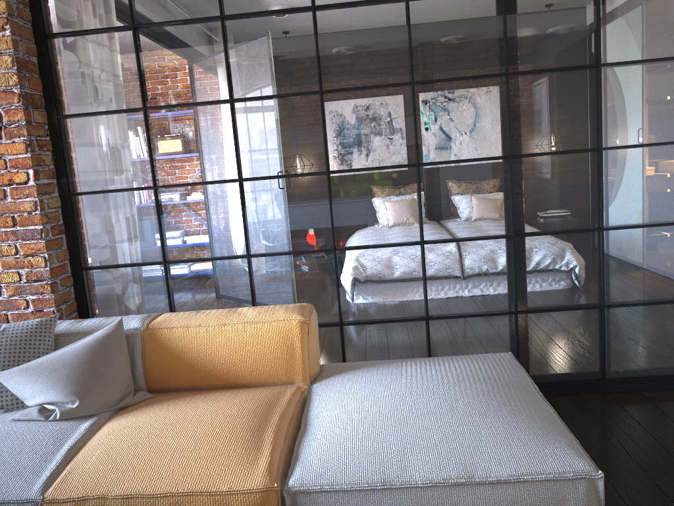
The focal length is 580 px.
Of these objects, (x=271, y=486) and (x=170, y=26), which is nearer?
(x=271, y=486)

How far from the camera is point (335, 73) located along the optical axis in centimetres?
272

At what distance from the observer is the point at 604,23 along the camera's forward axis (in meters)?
2.62

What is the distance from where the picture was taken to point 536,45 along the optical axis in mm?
2652

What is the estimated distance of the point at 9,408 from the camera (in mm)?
2196

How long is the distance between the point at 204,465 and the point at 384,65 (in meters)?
1.89

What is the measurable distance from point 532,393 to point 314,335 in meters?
0.88

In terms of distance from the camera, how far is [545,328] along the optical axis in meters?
2.86

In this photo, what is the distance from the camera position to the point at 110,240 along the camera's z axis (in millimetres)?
2908

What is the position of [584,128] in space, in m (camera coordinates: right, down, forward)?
(1.15, -0.59, 2.70)

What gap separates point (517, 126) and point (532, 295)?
2.66 feet

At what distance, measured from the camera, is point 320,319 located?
2.91 metres

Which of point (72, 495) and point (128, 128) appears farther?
point (128, 128)

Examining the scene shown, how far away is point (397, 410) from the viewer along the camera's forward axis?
1945mm

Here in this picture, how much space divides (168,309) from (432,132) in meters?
1.56

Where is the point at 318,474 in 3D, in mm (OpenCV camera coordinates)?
(-52, 623, 1671)

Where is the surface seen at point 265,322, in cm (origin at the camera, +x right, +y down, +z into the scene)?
(-29, 27, 238)

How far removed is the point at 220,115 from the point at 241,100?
12 cm

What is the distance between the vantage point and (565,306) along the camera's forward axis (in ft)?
9.30

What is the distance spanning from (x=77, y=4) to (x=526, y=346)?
270cm

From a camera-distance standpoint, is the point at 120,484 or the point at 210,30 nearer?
the point at 120,484
